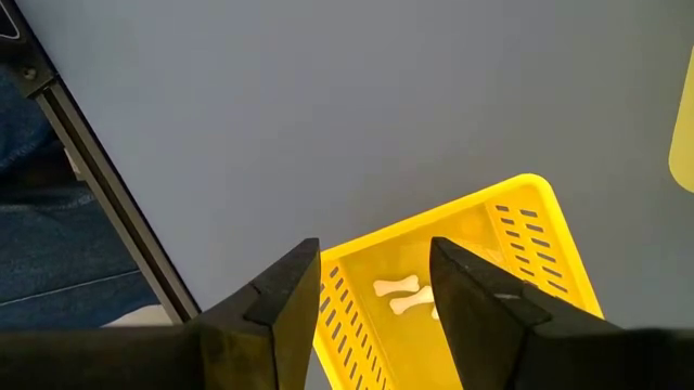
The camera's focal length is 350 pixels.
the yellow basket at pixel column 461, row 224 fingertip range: 0.100 m.
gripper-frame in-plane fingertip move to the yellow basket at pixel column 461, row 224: Right: 0.052 m, then down: 0.028 m.
